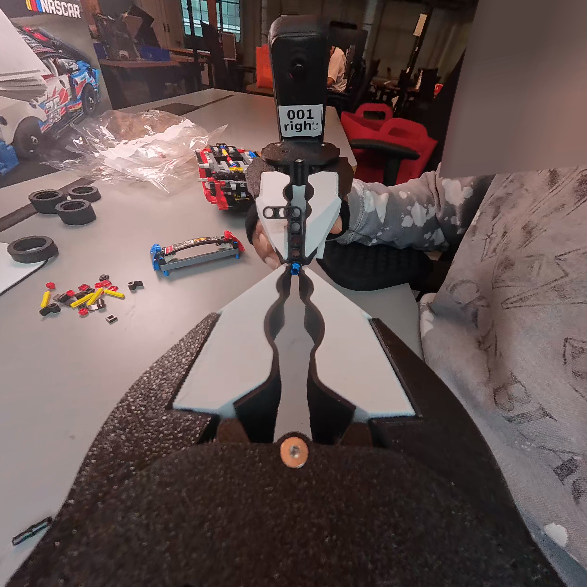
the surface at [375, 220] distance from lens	347mm
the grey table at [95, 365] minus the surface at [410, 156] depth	-600mm
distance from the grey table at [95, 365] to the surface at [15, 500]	94mm
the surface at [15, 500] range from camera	155mm
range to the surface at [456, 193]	334mm
